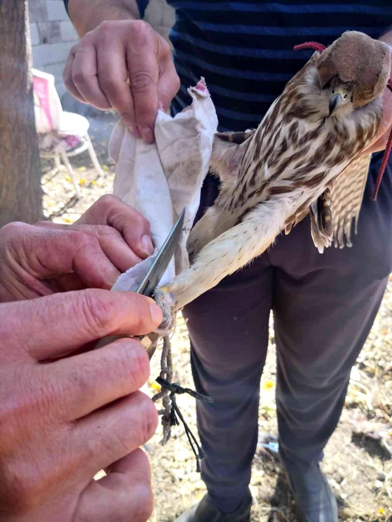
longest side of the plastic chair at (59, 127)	75 centimetres
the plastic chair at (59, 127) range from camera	346 centimetres
